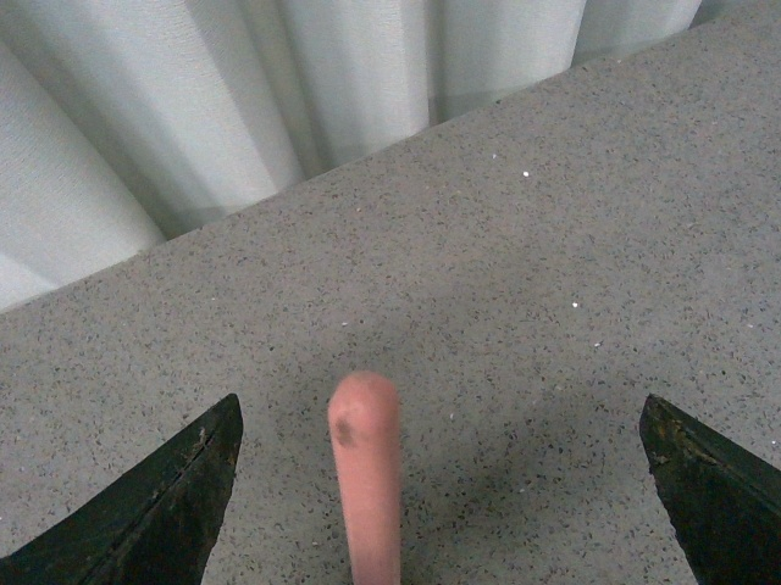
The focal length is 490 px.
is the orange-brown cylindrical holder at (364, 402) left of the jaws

yep

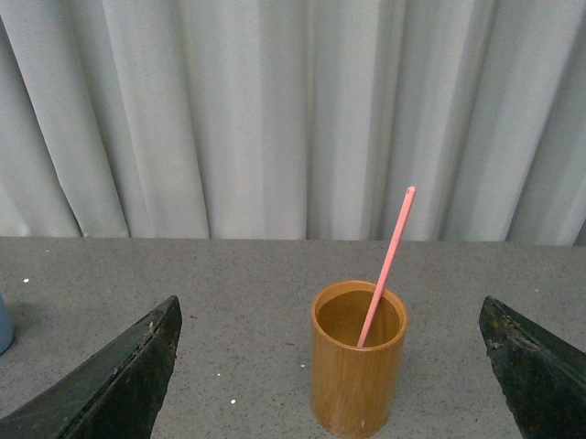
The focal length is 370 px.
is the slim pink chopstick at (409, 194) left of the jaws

nope

